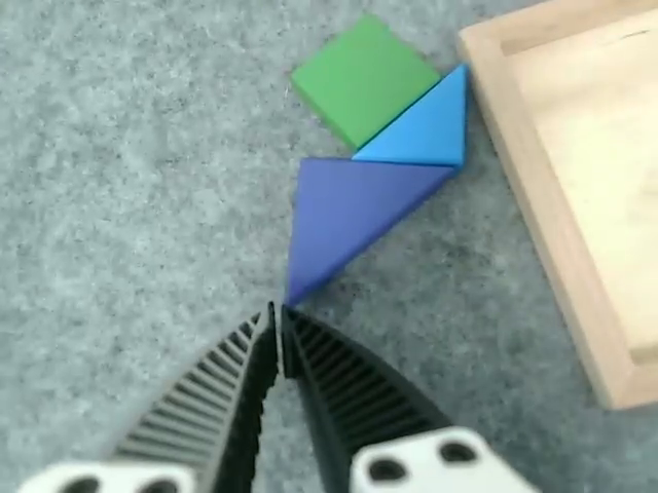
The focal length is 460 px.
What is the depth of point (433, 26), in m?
0.161
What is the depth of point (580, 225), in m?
0.136
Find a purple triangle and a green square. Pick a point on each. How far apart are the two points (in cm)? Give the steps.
Purple triangle: at (351, 200), depth ~ 13.9 cm
Green square: at (366, 76), depth ~ 14.9 cm
Difference across the image ~ 4.1 cm
Depth difference = 14.9 - 13.9 = 1.0 cm
Total distance = sqrt(difference across the image**2 + depth difference**2) = sqrt(4.1**2 + 1.0**2) = 4.2 cm
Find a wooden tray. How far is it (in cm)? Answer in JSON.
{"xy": [565, 69], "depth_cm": 14.8}
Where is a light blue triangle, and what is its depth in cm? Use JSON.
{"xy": [426, 136], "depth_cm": 14.2}
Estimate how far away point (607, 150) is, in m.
0.140
